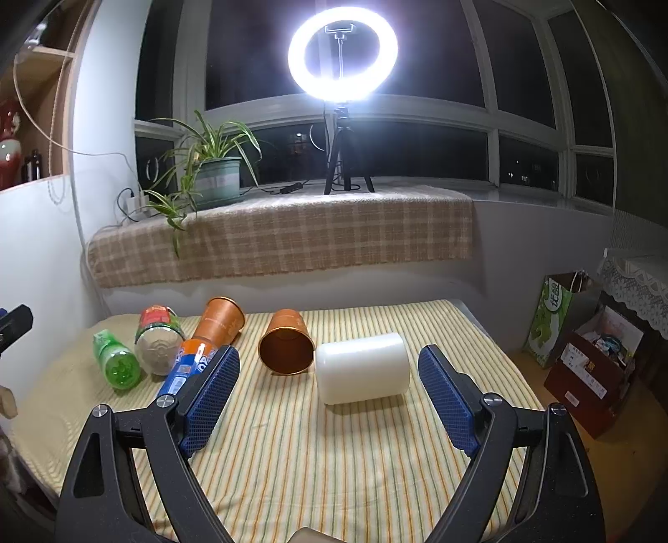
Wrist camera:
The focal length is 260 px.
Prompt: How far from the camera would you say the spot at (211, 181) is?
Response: Around 20.4 inches.

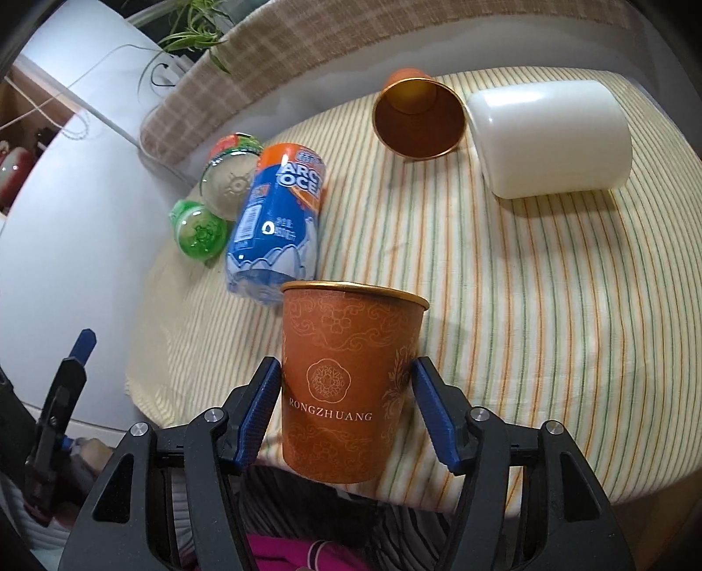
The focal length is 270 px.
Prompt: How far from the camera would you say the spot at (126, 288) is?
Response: Around 16.8 inches.

